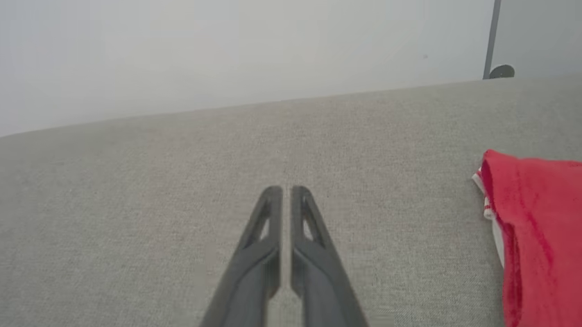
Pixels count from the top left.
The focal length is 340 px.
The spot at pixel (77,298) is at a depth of 26.1 cm.
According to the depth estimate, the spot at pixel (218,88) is 65.3 cm from the camera.
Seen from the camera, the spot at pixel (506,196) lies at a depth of 22.7 cm.
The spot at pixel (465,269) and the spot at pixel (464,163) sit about 10.3 cm from each other.
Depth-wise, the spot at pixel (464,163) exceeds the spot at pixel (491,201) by 6.2 cm.
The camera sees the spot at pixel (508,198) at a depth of 22.6 cm.
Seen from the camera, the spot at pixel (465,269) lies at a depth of 22.4 cm.
